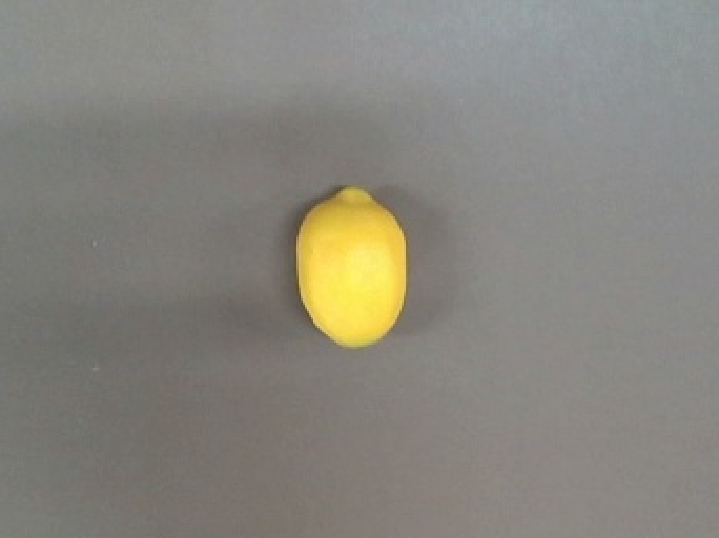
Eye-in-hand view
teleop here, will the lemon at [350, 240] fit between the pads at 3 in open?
yes
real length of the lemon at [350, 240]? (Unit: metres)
Probably 0.091 m.
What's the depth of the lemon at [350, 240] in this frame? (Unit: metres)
I'd estimate 0.445 m.
